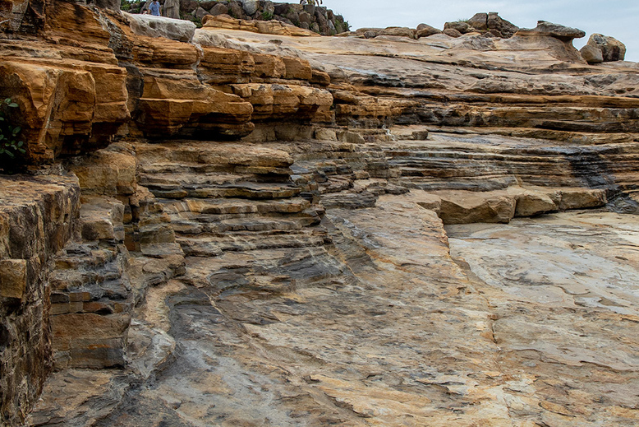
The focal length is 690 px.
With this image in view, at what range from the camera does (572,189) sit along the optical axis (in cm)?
1423

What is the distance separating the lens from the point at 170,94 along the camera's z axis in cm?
828

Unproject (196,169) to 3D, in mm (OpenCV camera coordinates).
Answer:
(-1416, -506, 7938)

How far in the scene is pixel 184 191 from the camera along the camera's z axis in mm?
7424

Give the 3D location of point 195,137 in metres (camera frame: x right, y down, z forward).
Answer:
(-1.61, -0.98, 8.88)

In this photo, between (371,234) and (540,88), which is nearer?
(371,234)

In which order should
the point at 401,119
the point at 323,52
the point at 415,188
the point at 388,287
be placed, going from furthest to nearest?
the point at 323,52
the point at 401,119
the point at 415,188
the point at 388,287

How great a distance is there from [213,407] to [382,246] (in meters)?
4.62

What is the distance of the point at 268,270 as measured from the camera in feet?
22.5

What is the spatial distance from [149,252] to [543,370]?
3.56 meters

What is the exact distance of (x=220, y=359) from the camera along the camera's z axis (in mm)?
4978

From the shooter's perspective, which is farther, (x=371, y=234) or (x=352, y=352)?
(x=371, y=234)

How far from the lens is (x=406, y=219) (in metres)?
10.0

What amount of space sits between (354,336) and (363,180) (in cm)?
613

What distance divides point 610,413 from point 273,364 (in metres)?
2.42

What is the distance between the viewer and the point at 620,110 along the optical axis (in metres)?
17.7

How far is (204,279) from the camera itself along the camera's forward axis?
6.25m

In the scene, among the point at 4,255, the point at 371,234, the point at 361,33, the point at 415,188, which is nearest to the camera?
the point at 4,255

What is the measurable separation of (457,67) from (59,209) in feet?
57.7

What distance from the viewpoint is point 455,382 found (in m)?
5.09

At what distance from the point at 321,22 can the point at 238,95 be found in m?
20.0

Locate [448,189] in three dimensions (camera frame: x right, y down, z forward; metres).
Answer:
(2.43, -0.45, 12.97)

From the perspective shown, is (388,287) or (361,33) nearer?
(388,287)
